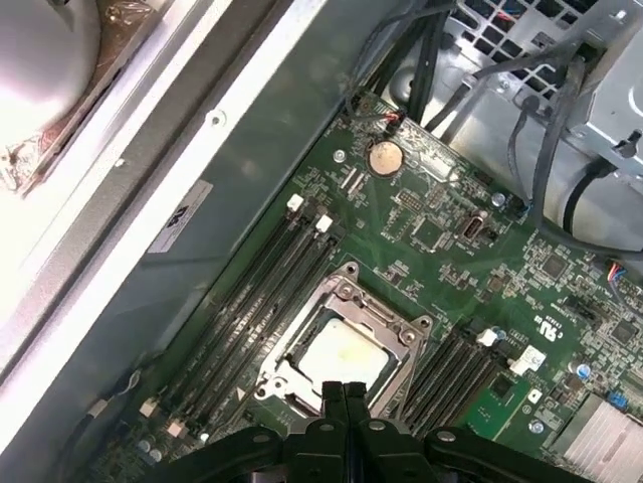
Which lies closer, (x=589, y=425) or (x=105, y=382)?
(x=105, y=382)

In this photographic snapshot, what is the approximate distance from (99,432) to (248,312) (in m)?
0.11

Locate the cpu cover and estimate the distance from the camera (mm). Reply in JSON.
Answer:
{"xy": [393, 337], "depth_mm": 237}

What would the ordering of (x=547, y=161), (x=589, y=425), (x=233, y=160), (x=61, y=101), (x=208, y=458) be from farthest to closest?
(x=61, y=101)
(x=589, y=425)
(x=547, y=161)
(x=233, y=160)
(x=208, y=458)

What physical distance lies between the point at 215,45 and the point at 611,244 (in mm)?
271

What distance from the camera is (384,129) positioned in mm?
245

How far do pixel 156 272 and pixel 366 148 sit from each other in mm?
144

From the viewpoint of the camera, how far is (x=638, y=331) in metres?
0.24

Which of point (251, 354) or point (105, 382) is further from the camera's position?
point (251, 354)

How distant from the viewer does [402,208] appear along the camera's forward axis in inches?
9.62

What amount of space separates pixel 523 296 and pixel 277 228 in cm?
15.6

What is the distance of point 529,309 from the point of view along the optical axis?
0.24 m

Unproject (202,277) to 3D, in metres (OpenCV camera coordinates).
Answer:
(-0.064, 0.017, 0.218)

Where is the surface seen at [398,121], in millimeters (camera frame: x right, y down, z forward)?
(46, -72, 230)

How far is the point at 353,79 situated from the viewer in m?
0.23

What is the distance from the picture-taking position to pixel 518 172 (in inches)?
10.08

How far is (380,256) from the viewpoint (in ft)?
0.80

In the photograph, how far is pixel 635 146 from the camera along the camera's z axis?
0.16m
